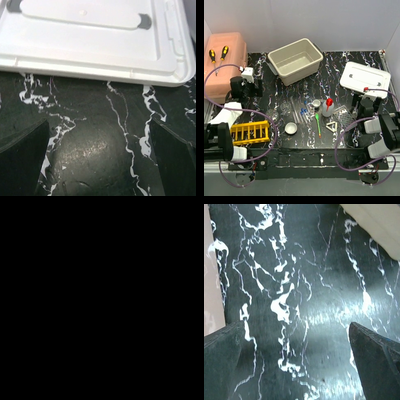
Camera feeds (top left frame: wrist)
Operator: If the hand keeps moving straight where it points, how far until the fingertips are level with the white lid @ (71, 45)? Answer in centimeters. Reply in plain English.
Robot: The gripper's remaining advance to be level with the white lid @ (71, 45) is 11.5 centimeters.
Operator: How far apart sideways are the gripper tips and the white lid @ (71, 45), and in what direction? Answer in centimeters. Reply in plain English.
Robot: With respect to the gripper tips, the lateral displacement of the white lid @ (71, 45) is 2.9 centimeters to the left.
